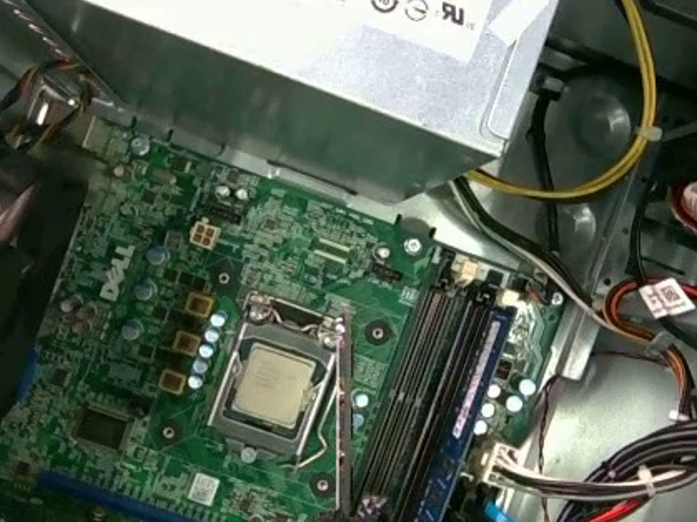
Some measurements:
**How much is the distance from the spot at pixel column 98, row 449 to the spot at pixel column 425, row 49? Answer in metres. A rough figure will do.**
approx. 0.23 metres

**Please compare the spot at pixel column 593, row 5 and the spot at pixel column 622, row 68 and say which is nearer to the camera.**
the spot at pixel column 593, row 5

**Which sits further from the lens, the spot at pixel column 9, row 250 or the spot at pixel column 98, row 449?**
the spot at pixel column 98, row 449

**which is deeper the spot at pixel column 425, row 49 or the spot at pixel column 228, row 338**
the spot at pixel column 228, row 338

